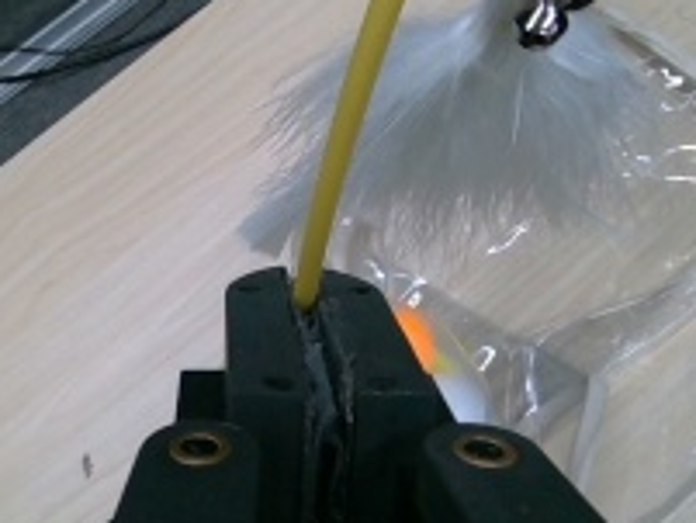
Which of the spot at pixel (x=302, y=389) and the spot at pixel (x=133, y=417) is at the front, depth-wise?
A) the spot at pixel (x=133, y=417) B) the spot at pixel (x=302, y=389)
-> B)
